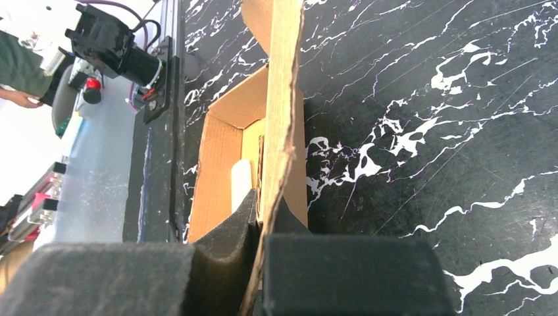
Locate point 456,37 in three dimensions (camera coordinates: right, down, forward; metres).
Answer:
(0.134, -0.094, 0.214)

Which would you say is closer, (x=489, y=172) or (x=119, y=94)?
(x=489, y=172)

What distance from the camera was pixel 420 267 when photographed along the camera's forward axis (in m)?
0.03

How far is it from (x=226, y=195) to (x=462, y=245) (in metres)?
0.20

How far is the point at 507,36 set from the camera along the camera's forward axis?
19.2 centimetres

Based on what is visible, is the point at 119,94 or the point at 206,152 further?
the point at 119,94

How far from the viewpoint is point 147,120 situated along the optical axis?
0.52 m

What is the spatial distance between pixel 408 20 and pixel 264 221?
0.24m

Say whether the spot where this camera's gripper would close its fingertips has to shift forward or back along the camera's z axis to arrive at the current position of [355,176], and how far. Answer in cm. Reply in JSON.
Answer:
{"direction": "forward", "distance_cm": 8.1}

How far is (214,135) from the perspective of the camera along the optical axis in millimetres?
304

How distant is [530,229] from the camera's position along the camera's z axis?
0.15 metres

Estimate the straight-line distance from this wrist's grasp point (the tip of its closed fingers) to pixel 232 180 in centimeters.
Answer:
15.2

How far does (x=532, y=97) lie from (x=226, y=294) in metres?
0.21

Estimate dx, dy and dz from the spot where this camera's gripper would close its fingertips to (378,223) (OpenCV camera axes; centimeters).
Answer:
(8.0, 2.8, 5.8)

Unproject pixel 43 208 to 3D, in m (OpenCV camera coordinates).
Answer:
(-0.609, 0.123, 0.729)

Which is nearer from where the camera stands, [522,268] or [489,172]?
[522,268]

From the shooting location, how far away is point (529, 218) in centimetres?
15.7

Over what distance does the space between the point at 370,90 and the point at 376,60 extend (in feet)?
0.10

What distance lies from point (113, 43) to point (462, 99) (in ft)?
1.62

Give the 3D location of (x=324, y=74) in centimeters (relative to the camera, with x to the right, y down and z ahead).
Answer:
(4.5, -8.7, 28.7)

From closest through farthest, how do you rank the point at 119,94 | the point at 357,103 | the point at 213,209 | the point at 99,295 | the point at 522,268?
1. the point at 99,295
2. the point at 522,268
3. the point at 357,103
4. the point at 213,209
5. the point at 119,94

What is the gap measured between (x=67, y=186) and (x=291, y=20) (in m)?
0.83

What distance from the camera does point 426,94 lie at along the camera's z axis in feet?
0.70

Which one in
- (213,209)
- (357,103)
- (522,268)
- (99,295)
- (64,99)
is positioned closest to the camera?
(99,295)

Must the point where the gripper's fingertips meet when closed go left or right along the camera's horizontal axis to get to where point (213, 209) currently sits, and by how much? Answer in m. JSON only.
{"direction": "left", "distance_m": 0.055}

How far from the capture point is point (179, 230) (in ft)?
1.22

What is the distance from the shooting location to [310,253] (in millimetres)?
33
